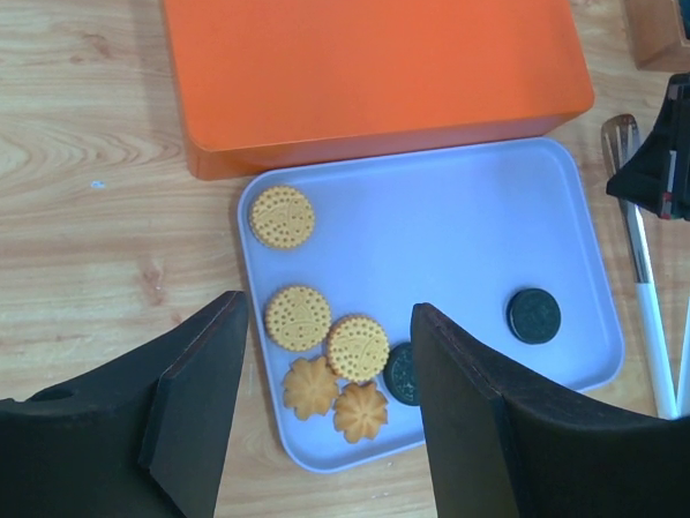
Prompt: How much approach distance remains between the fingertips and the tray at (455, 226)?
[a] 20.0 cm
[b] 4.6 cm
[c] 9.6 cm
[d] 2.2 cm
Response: [a] 20.0 cm

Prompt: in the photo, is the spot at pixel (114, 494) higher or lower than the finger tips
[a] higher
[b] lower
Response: [b] lower

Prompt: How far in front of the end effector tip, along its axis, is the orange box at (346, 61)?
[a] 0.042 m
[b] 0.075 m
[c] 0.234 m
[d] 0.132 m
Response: [c] 0.234 m

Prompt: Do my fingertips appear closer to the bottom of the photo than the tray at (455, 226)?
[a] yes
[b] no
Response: [a] yes

